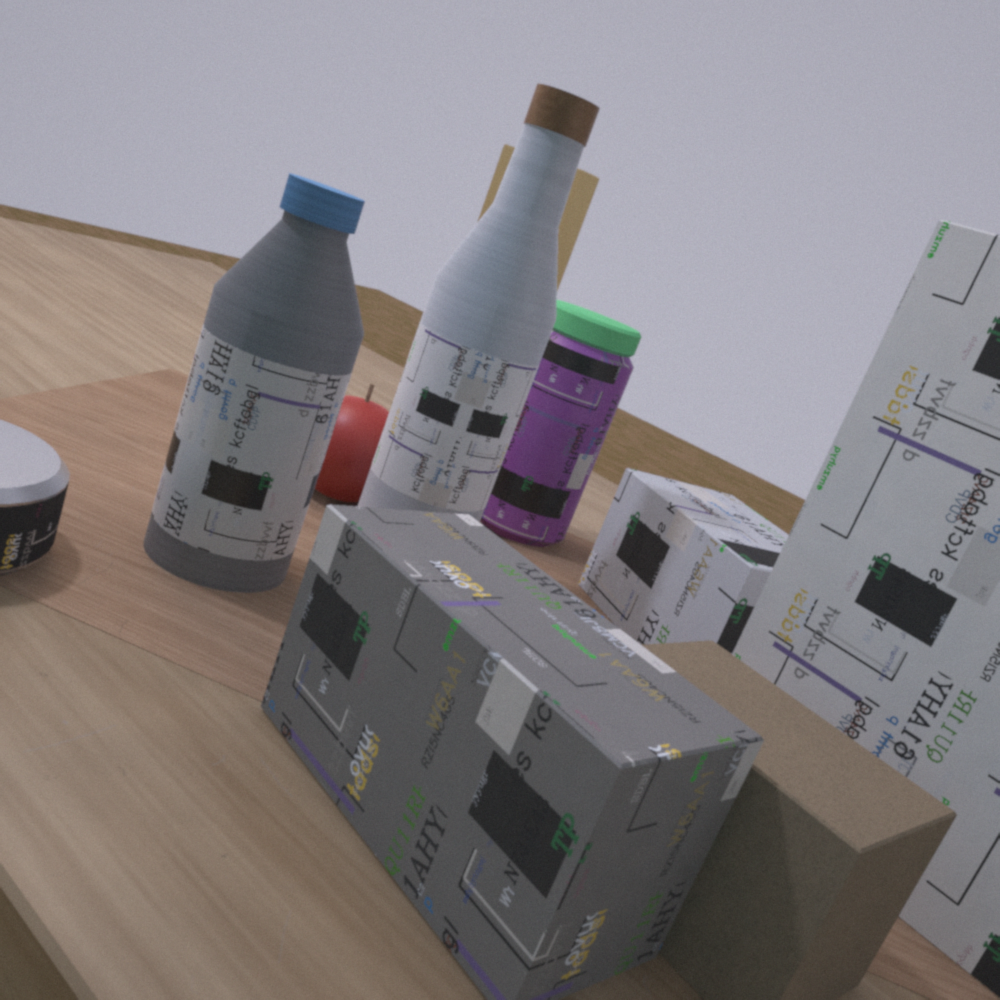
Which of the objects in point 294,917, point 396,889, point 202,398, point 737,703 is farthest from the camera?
point 202,398

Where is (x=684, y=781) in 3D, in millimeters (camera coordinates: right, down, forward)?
(45, 69, 240)

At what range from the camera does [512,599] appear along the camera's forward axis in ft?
0.938

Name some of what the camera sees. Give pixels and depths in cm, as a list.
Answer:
- jar (561, 426): 55.9 cm
- bottle (261, 399): 37.0 cm

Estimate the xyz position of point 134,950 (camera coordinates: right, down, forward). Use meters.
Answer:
(-0.082, 0.101, 0.220)

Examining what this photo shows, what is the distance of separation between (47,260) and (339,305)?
589 millimetres

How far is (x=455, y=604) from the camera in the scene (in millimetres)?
268

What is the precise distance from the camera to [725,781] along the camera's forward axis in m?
0.255

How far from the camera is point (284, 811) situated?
283 millimetres

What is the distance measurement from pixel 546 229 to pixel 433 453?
11.3cm

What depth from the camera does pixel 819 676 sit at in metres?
0.372

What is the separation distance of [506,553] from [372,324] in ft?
16.317

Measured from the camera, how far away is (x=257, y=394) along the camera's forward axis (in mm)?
369

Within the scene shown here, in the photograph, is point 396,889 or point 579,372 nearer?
point 396,889

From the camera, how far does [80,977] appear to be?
0.209 metres

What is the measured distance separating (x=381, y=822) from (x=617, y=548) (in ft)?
0.900

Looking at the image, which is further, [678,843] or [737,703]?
[737,703]

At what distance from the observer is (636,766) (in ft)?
0.726
